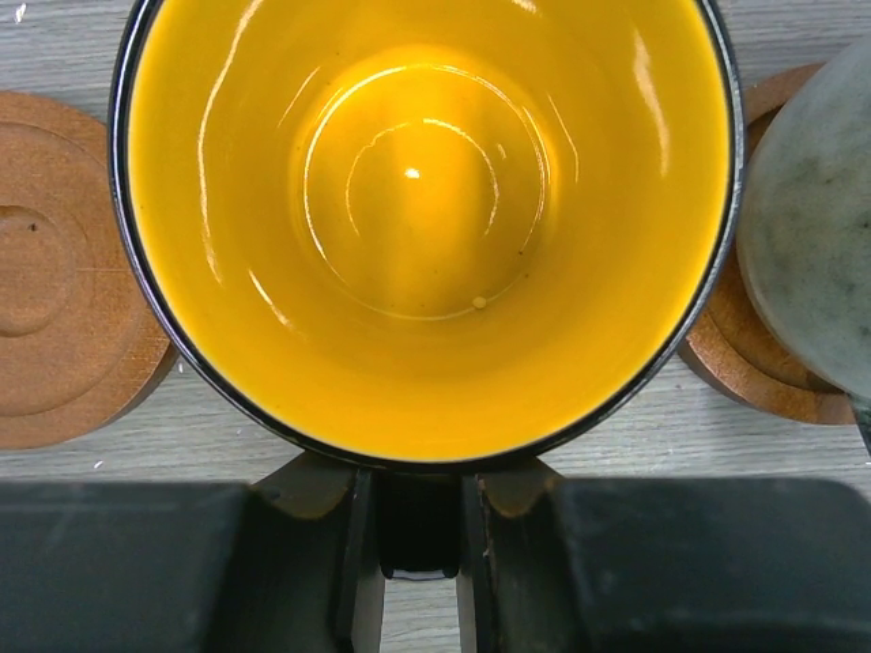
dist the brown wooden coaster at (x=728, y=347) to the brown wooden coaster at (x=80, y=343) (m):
0.198
